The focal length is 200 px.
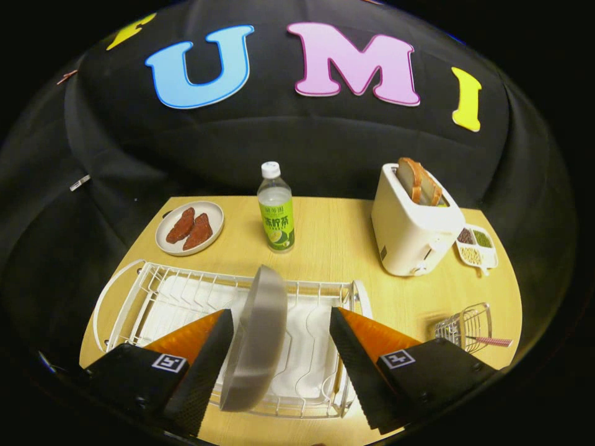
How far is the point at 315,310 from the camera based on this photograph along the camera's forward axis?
1.028 feet

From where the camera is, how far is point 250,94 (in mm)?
395

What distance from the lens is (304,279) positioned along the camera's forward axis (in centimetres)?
37.3

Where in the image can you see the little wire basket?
(463, 327)

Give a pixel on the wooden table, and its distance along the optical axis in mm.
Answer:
(339,248), 432 mm

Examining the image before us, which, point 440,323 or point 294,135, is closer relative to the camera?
point 440,323

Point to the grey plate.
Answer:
(256, 338)

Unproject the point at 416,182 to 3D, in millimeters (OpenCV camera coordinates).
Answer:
(198, -79, 291)

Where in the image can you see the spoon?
(492, 341)

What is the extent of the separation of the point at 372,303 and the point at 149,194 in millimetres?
828

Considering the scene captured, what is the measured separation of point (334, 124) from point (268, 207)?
329mm

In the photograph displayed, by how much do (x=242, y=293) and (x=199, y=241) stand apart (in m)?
0.182

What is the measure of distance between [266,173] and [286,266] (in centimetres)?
21.3

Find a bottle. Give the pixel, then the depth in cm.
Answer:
(276, 207), 33.1 cm

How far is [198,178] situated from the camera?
0.589 m

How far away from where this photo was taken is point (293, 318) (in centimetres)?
30.5

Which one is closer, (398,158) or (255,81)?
(255,81)

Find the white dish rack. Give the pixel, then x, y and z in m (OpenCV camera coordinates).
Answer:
(141, 297), at (-0.341, 0.186, 0.319)

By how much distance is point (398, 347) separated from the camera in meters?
0.079

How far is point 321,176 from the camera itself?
58.7 centimetres

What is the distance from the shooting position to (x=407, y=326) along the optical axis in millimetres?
277

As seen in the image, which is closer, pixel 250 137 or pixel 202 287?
pixel 202 287

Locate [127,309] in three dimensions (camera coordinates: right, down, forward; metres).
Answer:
(-0.301, 0.175, 0.234)
